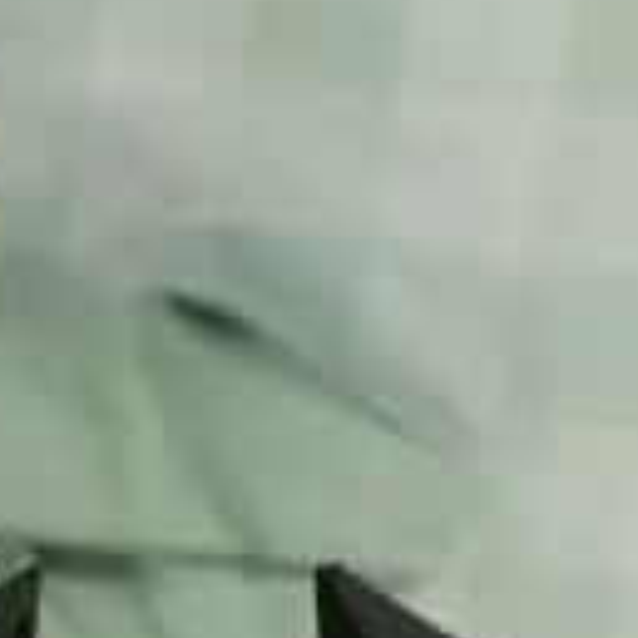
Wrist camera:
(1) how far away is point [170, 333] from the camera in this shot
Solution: 309mm.
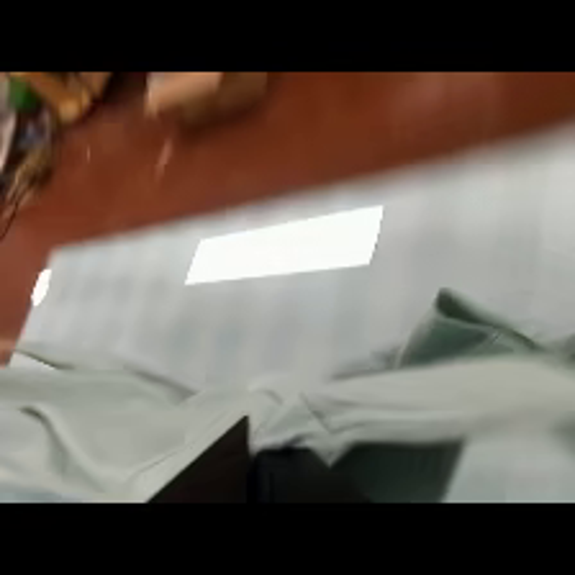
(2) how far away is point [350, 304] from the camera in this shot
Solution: 612mm.
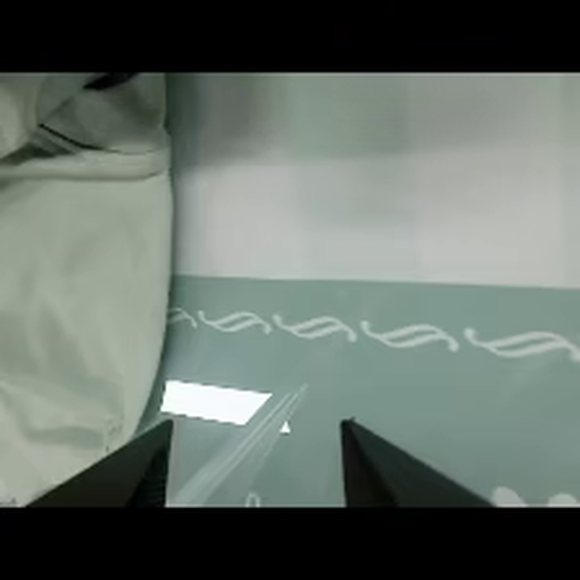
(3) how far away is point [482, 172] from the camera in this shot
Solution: 178mm.
